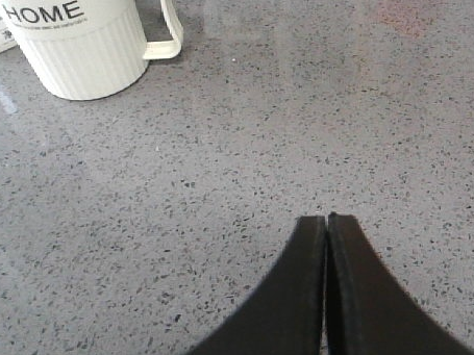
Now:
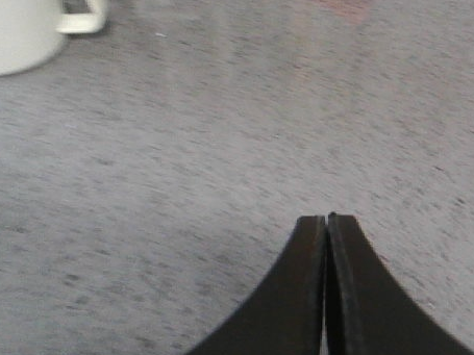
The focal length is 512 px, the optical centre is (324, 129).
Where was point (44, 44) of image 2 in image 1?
[130, 70]
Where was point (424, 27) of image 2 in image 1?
out of view
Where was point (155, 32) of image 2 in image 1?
[228, 57]
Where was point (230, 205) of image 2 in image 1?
hidden
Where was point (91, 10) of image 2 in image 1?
[172, 38]
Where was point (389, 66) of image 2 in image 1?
[455, 89]
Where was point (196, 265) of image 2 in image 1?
hidden
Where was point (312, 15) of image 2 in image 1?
[376, 37]
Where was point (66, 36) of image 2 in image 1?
[149, 63]
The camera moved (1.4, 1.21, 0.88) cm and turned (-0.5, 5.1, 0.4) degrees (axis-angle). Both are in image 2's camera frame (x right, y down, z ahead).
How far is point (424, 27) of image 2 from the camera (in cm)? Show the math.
Match in image 1: out of view, so can't triangulate
Depth by eye ≈ 38.7 cm
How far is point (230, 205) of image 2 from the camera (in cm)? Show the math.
Match in image 1: hidden, so can't triangulate
Depth by eye ≈ 26.9 cm
